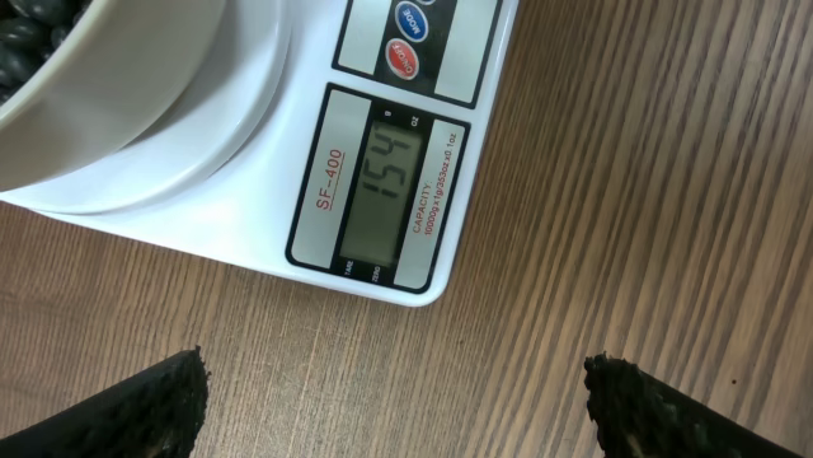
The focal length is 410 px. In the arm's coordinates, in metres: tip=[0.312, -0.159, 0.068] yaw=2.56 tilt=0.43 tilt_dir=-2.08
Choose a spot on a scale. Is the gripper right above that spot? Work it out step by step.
Scale: at (297, 173)
Spot straight below the gripper: (411, 305)
Gap right in the image ~ -0.042 m
Gap up in the image ~ 0.053 m
Image right, in the arm's axes = (cos(yaw), sin(yaw)) = (cos(2.56), sin(2.56)) = (-0.836, 0.549)
Image up, in the arm's axes = (-sin(yaw), cos(yaw)) = (-0.549, -0.836)
Move = gap right * image right + gap up * image up = -0.042 * (-0.836, 0.549) + 0.053 * (-0.549, -0.836) = (0.006, -0.067) m
Target = tip + move = (0.312, -0.159) + (0.006, -0.067) = (0.318, -0.226) m
Distance to move = sqrt(0.006**2 + (-0.067)**2) = 0.067 m
Lined up (within 0.02 m)? 0.067 >= 0.02, so no
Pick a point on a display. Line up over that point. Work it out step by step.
Display: at (382, 195)
Spot straight below the gripper: (411, 305)
Gap right in the image ~ -0.011 m
Gap up in the image ~ 0.046 m
Image right, in the arm's axes = (cos(yaw), sin(yaw)) = (cos(2.56), sin(2.56)) = (-0.836, 0.549)
Image up, in the arm's axes = (-sin(yaw), cos(yaw)) = (-0.549, -0.836)
Move = gap right * image right + gap up * image up = -0.011 * (-0.836, 0.549) + 0.046 * (-0.549, -0.836) = (-0.016, -0.044) m
Target = tip + move = (0.312, -0.159) + (-0.016, -0.044) = (0.296, -0.203) m
Distance to move = sqrt((-0.016)**2 + (-0.044)**2) = 0.047 m
Lined up before moving (within 0.02 m)? 0.047 >= 0.02, so no
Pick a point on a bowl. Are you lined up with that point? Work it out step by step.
Bowl: at (117, 74)
Spot straight below the gripper: (411, 305)
Gap right in the image ~ -0.057 m
Gap up in the image ~ 0.064 m
Image right, in the arm's axes = (cos(yaw), sin(yaw)) = (cos(2.56), sin(2.56)) = (-0.836, 0.549)
Image up, in the arm's axes = (-sin(yaw), cos(yaw)) = (-0.549, -0.836)
Move = gap right * image right + gap up * image up = -0.057 * (-0.836, 0.549) + 0.064 * (-0.549, -0.836) = (0.013, -0.085) m
Target = tip + move = (0.312, -0.159) + (0.013, -0.085) = (0.325, -0.244) m
Distance to move = sqrt(0.013**2 + (-0.085)**2) = 0.086 m
Lined up (within 0.02 m)? 0.086 >= 0.02, so no
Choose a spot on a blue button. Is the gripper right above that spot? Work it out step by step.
Blue button: at (410, 18)
Spot straight below the gripper: (411, 305)
Gap right in the image ~ -0.001 m
Gap up in the image ~ 0.111 m
Image right, in the arm's axes = (cos(yaw), sin(yaw)) = (cos(2.56), sin(2.56)) = (-0.836, 0.549)
Image up, in the arm's axes = (-sin(yaw), cos(yaw)) = (-0.549, -0.836)
Move = gap right * image right + gap up * image up = -0.001 * (-0.836, 0.549) + 0.111 * (-0.549, -0.836) = (-0.060, -0.093) m
Target = tip + move = (0.312, -0.159) + (-0.060, -0.093) = (0.252, -0.252) m
Distance to move = sqrt((-0.060)**2 + (-0.093)**2) = 0.111 m
Lined up (within 0.02 m)? 0.111 >= 0.02, so no
